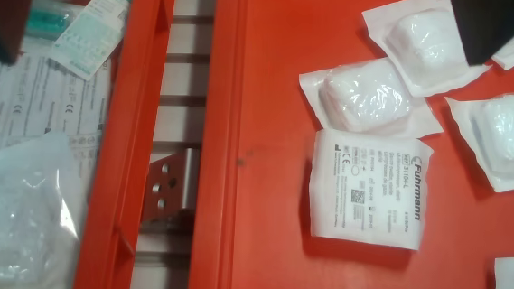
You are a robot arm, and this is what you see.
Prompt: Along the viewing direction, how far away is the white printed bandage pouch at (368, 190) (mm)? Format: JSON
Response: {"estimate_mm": 353}

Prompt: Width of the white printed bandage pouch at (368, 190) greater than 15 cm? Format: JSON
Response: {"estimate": false}

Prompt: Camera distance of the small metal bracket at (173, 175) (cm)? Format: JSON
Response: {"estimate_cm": 36.1}

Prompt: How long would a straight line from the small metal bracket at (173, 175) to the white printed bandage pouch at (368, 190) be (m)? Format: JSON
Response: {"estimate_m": 0.125}

